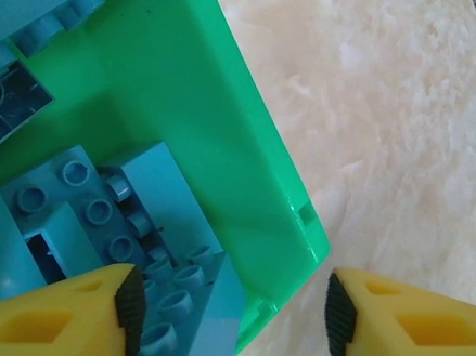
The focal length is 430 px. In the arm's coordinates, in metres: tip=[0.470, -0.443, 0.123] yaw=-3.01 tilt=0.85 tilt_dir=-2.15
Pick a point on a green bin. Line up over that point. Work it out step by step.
Green bin: at (228, 117)
Spot straight below the gripper: (113, 251)
Gap right in the picture ≈ 0.017 m
Gap up in the picture ≈ 0.044 m
Picture right, in the arm's axes = (cos(yaw), sin(yaw)) = (cos(-3.01), sin(-3.01)) = (-0.991, -0.131)
Picture up, in the arm's axes = (-sin(yaw), cos(yaw)) = (0.131, -0.991)
Move = gap right × picture right + gap up × picture up = 0.017 × (-0.991, -0.131) + 0.044 × (0.131, -0.991) = (-0.011, -0.046) m
Goal = tip + move = (0.470, -0.443) + (-0.011, -0.046) = (0.459, -0.489) m
Distance to move = √((-0.011)² + (-0.046)²) = 0.047 m
Already lined up (within 0.02 m)? 0.047 ≥ 0.02, so no
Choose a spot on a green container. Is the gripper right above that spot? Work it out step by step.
Green container: at (217, 84)
Spot straight below the gripper: (113, 251)
Gap right in the picture ≈ 0.011 m
Gap up in the picture ≈ 0.052 m
Picture right, in the arm's axes = (cos(yaw), sin(yaw)) = (cos(-3.01), sin(-3.01)) = (-0.991, -0.131)
Picture up, in the arm's axes = (-sin(yaw), cos(yaw)) = (0.131, -0.991)
Move = gap right × picture right + gap up × picture up = 0.011 × (-0.991, -0.131) + 0.052 × (0.131, -0.991) = (-0.004, -0.053) m
Goal = tip + move = (0.470, -0.443) + (-0.004, -0.053) = (0.466, -0.496) m
Distance to move = √((-0.004)² + (-0.053)²) = 0.053 m
Lined up (within 0.02 m)? 0.053 ≥ 0.02, so no
